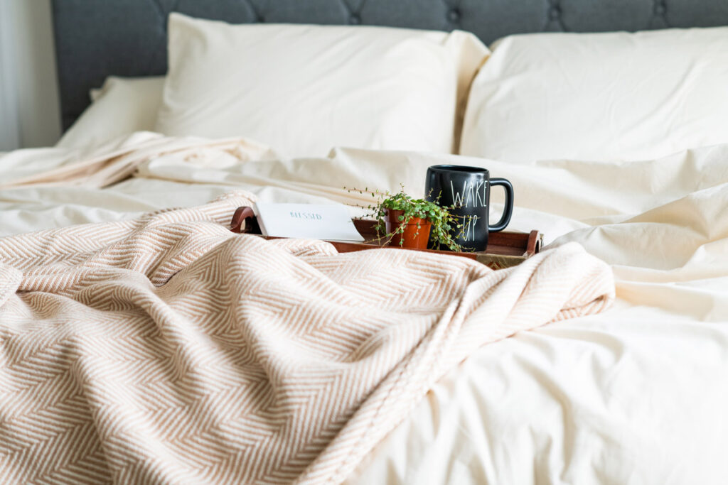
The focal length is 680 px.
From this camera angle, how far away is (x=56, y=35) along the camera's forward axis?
7.95ft

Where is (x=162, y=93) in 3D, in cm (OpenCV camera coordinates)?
(-65, -48, 220)

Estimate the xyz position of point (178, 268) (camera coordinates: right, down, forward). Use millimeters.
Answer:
(-230, 32, 844)

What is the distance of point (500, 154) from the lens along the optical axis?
1637mm

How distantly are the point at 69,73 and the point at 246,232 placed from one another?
175 cm

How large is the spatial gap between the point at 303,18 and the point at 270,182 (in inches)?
41.2

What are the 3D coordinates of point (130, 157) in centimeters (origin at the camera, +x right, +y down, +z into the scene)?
(-56, -20, 162)

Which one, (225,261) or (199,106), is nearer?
(225,261)

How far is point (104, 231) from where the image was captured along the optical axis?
0.95 metres

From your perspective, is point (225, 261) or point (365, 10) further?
point (365, 10)

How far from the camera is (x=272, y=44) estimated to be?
1.96 meters

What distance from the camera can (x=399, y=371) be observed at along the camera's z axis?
56 centimetres

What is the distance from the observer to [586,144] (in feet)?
5.13

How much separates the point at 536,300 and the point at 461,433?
0.17 m

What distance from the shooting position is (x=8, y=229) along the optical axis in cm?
116

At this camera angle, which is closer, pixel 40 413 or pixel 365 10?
pixel 40 413

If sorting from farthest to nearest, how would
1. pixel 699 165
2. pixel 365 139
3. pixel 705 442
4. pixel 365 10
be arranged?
pixel 365 10, pixel 365 139, pixel 699 165, pixel 705 442

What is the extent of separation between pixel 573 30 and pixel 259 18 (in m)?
1.03

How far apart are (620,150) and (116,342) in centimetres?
123

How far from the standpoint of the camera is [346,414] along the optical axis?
551mm

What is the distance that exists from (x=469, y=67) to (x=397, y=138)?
389 millimetres

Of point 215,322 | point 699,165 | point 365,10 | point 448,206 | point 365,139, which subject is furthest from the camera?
point 365,10

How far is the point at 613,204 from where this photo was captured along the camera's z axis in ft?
3.96
